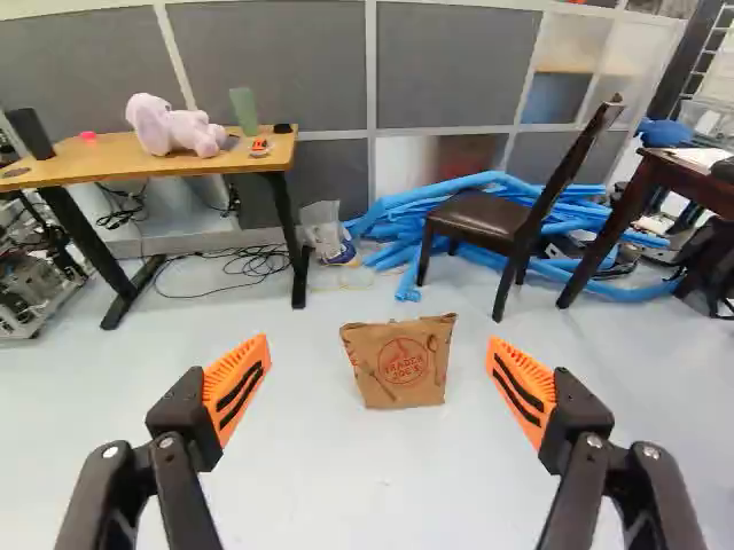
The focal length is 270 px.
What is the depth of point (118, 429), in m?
0.947
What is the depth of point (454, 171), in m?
1.732
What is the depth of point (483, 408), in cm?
101.2
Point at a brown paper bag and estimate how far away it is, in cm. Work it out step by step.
Position in the image: (400, 364)
Edge pixels: (352, 368), (448, 358)
Size in the image = √((448 - 352)² + (368 - 358)²) = 97 px
Real size ≈ 33.2 cm
Depth = focal length · real size / size in the image = 270 · 33.2 / 97 = 92.4 cm
